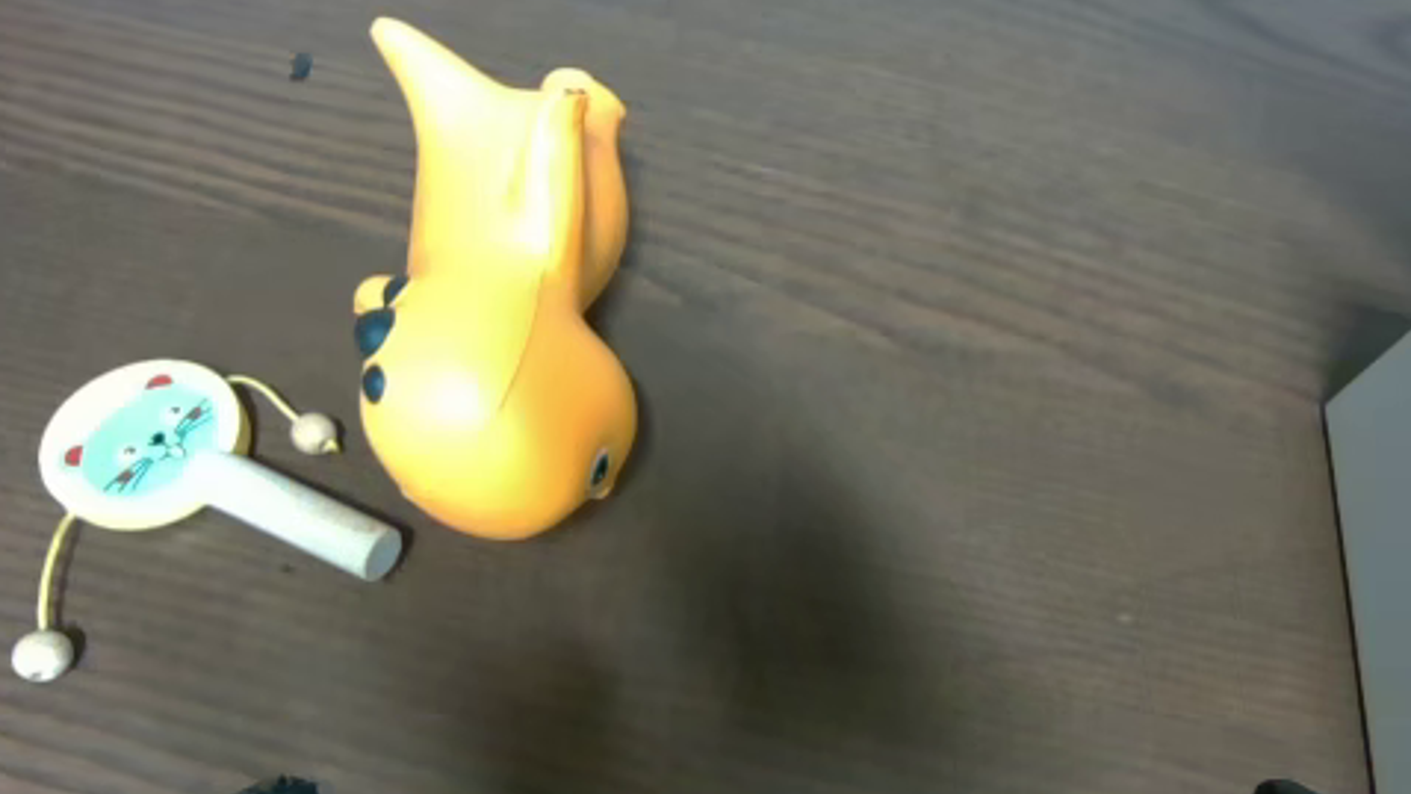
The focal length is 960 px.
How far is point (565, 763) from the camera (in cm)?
24.1
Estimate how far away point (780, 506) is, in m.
0.283
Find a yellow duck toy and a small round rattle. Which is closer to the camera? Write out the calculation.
Yellow duck toy: at (497, 385), depth ~ 21.7 cm
Small round rattle: at (149, 432), depth ~ 25.8 cm
Depths: 21.7 < 25.8
Answer: yellow duck toy
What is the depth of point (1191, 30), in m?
0.425
